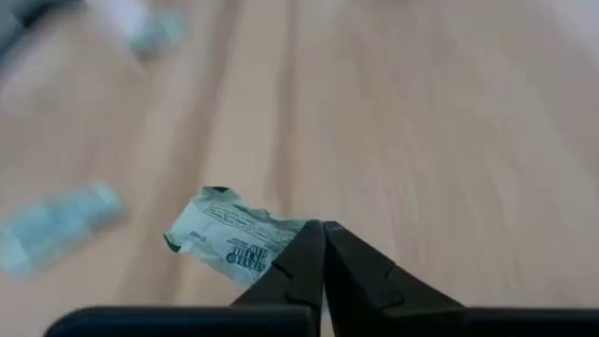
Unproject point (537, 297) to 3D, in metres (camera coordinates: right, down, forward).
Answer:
(0.092, 0.050, 0.136)

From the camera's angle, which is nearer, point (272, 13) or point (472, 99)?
point (472, 99)

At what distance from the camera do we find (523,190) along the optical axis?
170mm

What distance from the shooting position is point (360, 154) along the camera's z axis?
19.1 cm

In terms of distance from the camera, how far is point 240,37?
28.4 cm

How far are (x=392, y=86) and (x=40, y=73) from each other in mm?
272

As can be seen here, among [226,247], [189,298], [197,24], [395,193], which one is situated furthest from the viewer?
[197,24]

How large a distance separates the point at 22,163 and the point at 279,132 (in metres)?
0.158

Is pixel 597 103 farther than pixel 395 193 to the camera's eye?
Yes

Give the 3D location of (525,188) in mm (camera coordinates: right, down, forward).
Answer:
(109, 10, 170)

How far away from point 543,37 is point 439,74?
0.091 metres

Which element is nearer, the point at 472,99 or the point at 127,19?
the point at 472,99

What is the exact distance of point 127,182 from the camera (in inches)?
7.41

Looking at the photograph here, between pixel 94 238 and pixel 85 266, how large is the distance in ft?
0.049

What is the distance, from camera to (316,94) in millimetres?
229

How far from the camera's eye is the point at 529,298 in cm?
13.6

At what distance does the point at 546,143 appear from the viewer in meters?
0.188

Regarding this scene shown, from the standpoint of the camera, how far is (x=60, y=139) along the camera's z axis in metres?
0.216

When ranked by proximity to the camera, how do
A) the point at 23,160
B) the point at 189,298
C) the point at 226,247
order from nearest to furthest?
1. the point at 226,247
2. the point at 189,298
3. the point at 23,160

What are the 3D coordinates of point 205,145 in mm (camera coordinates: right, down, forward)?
(-56, -13, 203)

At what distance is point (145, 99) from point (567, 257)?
25.1cm

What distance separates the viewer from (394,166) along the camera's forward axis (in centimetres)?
18.4

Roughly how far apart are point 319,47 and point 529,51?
0.477 ft
